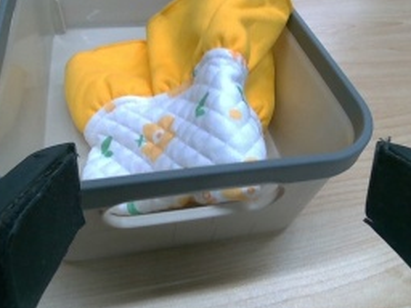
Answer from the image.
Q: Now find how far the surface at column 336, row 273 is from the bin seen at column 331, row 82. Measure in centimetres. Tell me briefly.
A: Roughly 11.8 cm in a straight line.
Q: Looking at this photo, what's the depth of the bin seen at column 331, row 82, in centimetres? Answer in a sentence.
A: That's 20.7 cm.
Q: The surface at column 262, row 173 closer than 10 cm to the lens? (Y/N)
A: N
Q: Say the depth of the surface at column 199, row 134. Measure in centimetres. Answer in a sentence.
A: I'd estimate 18.5 cm.
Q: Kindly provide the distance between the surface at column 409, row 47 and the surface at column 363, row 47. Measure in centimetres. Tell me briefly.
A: Around 6.0 cm, point to point.
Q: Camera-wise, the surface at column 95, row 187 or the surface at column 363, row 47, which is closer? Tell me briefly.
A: Going with the surface at column 95, row 187.
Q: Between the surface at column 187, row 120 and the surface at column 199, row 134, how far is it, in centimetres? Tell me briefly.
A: About 2.0 cm.
